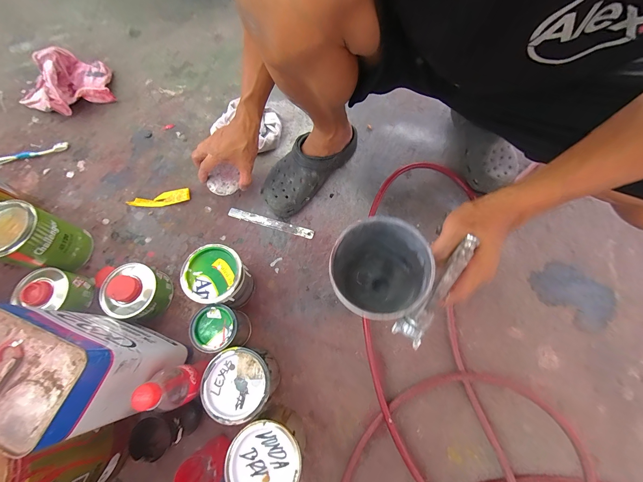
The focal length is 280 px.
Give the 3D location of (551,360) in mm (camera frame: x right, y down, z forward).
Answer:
(420, 219, 503)

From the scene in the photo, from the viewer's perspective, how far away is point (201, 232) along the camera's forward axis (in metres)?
0.61

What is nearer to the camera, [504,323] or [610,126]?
[610,126]

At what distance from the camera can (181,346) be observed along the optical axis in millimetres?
494

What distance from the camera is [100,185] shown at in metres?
0.66

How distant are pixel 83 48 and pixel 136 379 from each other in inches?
37.85

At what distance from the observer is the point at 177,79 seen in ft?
2.50

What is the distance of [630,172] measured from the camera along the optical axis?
0.28m

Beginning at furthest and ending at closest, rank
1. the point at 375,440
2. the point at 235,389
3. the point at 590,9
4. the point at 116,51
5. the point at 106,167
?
the point at 116,51 → the point at 106,167 → the point at 375,440 → the point at 235,389 → the point at 590,9

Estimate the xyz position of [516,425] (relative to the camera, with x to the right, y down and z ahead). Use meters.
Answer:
(0.332, 0.315, 0.470)

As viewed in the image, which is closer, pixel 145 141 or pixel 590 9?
pixel 590 9

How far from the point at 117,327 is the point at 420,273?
1.591 ft

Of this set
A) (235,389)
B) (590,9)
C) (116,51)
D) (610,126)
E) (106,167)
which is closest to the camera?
(590,9)

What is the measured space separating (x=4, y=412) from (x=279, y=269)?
0.40 metres

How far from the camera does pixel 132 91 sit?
2.477 ft

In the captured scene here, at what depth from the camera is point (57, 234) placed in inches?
20.63

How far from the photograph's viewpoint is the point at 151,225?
61.8 centimetres

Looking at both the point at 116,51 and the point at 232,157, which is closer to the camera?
the point at 232,157

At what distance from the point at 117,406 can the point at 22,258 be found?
1.232ft

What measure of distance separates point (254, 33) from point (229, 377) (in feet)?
1.42

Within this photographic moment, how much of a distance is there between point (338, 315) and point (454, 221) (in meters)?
0.30

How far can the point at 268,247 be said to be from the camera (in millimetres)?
596

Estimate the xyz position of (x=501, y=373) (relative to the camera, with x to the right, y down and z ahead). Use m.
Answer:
(0.326, 0.239, 0.498)
